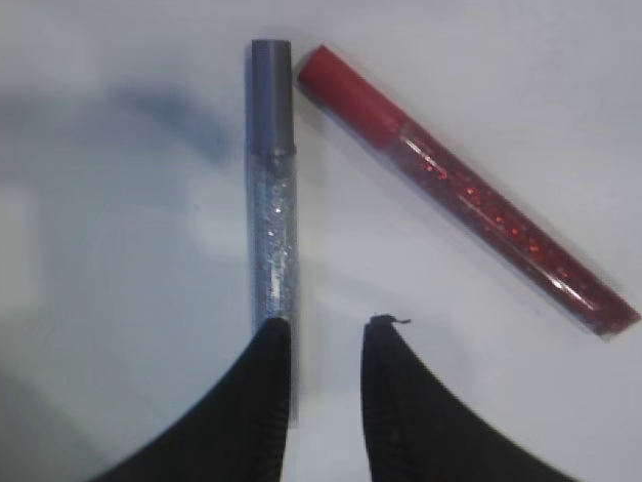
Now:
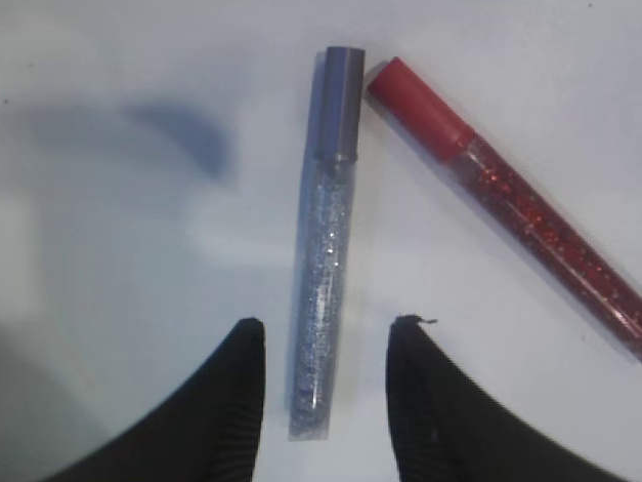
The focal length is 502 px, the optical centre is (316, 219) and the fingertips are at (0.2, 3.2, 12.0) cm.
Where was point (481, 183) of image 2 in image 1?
[419, 167]
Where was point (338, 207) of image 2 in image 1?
[281, 201]
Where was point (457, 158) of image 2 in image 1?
[393, 144]
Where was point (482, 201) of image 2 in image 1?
[422, 184]
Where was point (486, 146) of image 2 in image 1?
[420, 129]
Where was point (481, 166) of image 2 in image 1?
[417, 150]
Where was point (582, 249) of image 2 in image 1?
[522, 226]
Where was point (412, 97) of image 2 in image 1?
[341, 86]
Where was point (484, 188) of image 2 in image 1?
[422, 172]
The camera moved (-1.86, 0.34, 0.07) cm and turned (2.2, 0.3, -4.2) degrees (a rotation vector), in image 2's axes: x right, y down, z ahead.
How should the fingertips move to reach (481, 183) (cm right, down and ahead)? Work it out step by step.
In image 1: (419, 167)
Lens distortion: small
Corrected for the turn = (419, 167) rotated by (-2.2, -0.3, 4.2) degrees = (419, 194)
Shift in x = 419 - 481 = -62 px
Pixels from centre = 419 - 316 = 103 px
Depth = (focal length · move right - pixels from centre · move ahead) / shift = (502 · (-1.86) - 103 · 0.07) / (-62) = (-933.72 - 7.21) / (-62) = -940.93 / (-62) = 15.2 cm
Right of the camera = (x - centre x) · depth / focal length = (481 - 316) · 15.2 / 502 = 5.0 cm
Down from the camera = (y - centre y) · depth / focal length = (183 - 219) · 15.2 / 502 = -1.1 cm
From the fingertips = (right, down, depth) - fingertips = (5.0, -1.1, 15.2) - (0.2, 3.2, 12.0) = (4.8, -4.3, 3.2) cm
Between the fingers? no
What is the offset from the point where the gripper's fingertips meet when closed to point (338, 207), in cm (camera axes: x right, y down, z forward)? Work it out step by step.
In image 1: (281, 201)
Lens distortion: small
Corrected for the turn = (281, 201) rotated by (-2.2, -0.3, 4.2) degrees = (279, 218)
Shift in x = 279 - 338 = -59 px
Pixels from centre = 279 - 316 = -37 px
Depth = (focal length · move right - pixels from centre · move ahead) / shift = (502 · (-1.86) - (-37) · 0.07) / (-59) = (-933.72 - (-2.59)) / (-59) = -931.13 / (-59) = 15.8 cm
Right of the camera = (x - centre x) · depth / focal length = (338 - 316) · 15.8 / 502 = 0.7 cm
Down from the camera = (y - centre y) · depth / focal length = (207 - 219) · 15.8 / 502 = -0.4 cm
From the fingertips = (right, down, depth) - fingertips = (0.7, -0.4, 15.8) - (0.2, 3.2, 12.0) = (0.5, -3.6, 3.8) cm
Between the fingers? no
